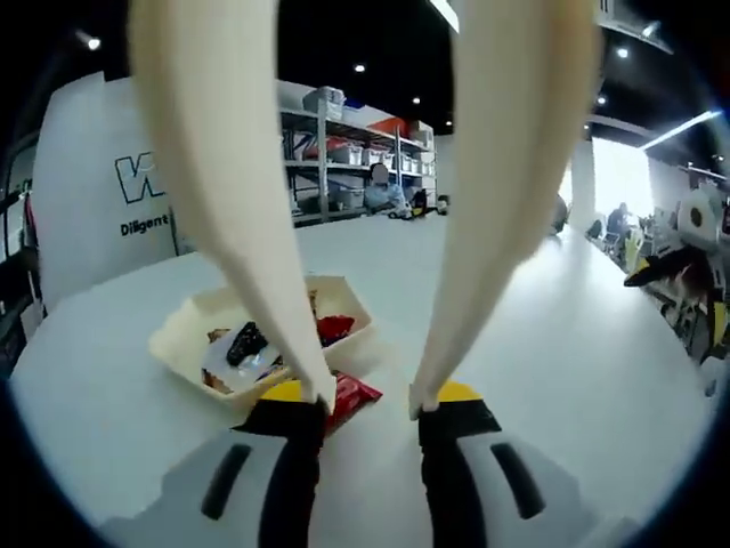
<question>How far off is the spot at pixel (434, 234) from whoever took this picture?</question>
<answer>About 0.724 m.</answer>
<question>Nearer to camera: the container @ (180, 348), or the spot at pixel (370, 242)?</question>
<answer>The container @ (180, 348).</answer>
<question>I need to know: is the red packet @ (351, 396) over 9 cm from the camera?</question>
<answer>Yep.</answer>
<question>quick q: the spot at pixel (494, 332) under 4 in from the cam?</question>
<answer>Nope.</answer>
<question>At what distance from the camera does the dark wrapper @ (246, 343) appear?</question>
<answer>About 0.149 m.</answer>
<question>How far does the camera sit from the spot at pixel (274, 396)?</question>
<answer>About 0.085 m.</answer>
